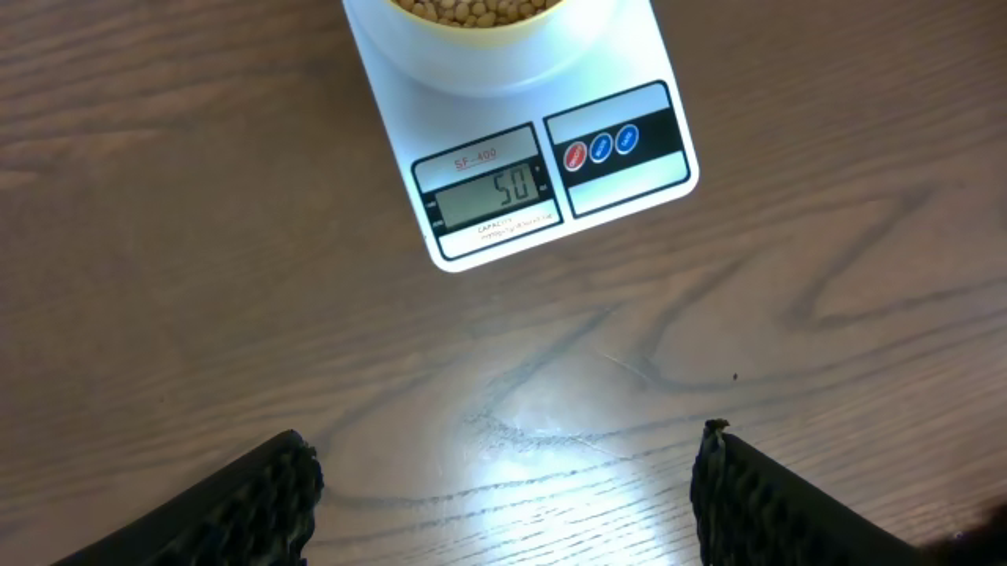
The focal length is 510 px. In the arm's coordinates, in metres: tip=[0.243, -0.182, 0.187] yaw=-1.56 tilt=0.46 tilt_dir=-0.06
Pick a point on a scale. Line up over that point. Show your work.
Scale: pixel (631, 79)
Going straight down, the gripper lands at: (493, 343)
Offset right in the image: about 0.070 m
Offset up in the image: about 0.141 m
Image right, in the arm's axes = (cos(yaw), sin(yaw)) = (cos(-1.56), sin(-1.56)) = (0.011, -1.000)
Image up, in the arm's axes = (-sin(yaw), cos(yaw)) = (1.000, 0.011)
Move = offset right * image right + offset up * image up = 0.070 * (0.011, -1.000) + 0.141 * (1.000, 0.011) = (0.142, -0.068) m
New position = tip + move = (0.243, -0.182) + (0.142, -0.068) = (0.385, -0.250) m
Distance to move = sqrt(0.142^2 + (-0.068)^2) = 0.157 m
Lined up before the move (within 0.02 m)? 0.157 >= 0.02, so no
